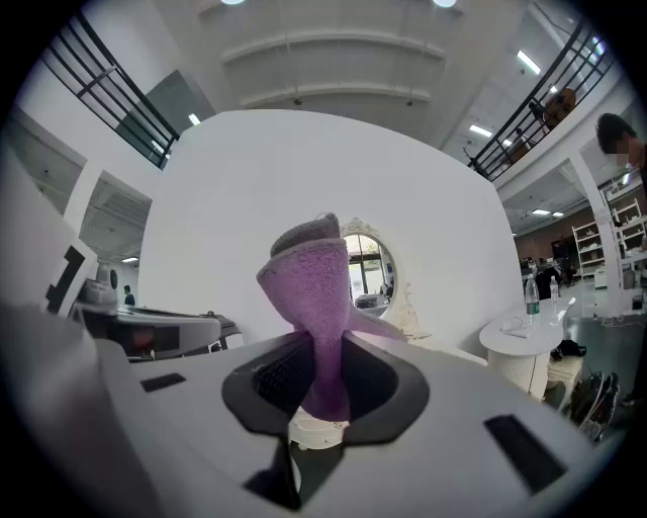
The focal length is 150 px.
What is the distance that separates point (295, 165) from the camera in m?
1.05

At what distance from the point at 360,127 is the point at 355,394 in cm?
171.9

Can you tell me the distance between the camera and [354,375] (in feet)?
0.28

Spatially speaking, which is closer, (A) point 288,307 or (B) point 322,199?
(A) point 288,307

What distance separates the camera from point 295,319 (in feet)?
0.33

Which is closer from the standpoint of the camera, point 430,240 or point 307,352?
point 307,352

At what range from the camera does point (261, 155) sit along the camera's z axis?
1085 millimetres

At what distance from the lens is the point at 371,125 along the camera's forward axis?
1171mm

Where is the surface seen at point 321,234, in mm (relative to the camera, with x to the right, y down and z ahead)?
(-3, -17, 111)

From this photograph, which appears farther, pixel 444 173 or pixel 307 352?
pixel 444 173

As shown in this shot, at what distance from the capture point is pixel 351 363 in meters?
0.09

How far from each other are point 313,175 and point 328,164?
152 millimetres

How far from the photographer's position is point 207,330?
0.434 feet

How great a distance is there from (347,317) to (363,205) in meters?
0.98

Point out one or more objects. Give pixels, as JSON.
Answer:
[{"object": "mirror", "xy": [374, 266]}]

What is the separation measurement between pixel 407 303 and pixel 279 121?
1.91m

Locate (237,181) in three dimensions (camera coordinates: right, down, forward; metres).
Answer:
(-0.708, -0.603, 1.039)

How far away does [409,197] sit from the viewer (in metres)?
0.98
